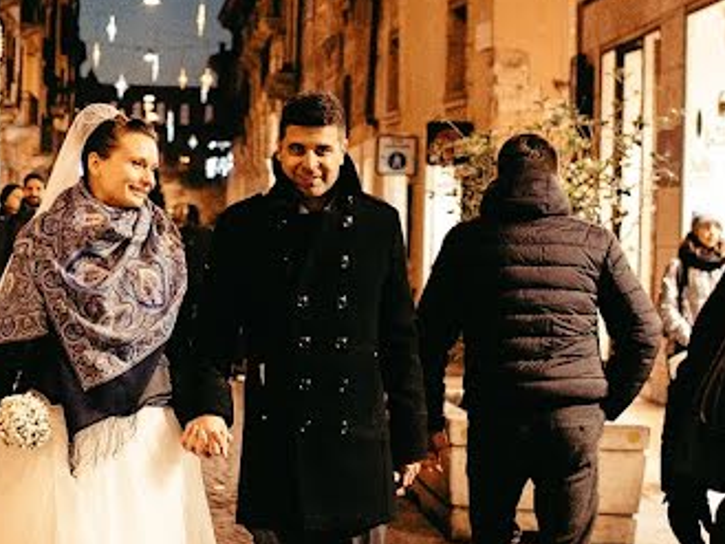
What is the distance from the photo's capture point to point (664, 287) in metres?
13.1

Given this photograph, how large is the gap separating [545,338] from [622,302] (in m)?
0.39

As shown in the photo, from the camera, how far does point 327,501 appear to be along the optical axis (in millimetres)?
4800

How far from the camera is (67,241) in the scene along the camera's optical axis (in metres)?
4.97

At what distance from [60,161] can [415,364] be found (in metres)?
1.32

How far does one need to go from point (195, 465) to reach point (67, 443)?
0.46m

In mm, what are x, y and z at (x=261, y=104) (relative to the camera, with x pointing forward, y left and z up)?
(59095, 3604, 5987)

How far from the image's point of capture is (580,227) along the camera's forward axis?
19.4ft

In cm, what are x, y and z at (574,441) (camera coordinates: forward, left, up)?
(566, -68, -55)

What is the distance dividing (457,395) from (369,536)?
502 centimetres

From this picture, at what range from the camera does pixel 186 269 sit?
17.1 feet

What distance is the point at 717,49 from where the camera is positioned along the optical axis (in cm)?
1432

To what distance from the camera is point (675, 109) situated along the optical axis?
14811 millimetres

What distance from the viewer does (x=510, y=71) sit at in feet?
69.7

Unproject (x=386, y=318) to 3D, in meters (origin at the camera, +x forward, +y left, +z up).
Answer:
(5.06, -0.07, -0.14)

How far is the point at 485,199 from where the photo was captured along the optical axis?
234 inches

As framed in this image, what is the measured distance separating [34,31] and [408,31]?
97.3 ft
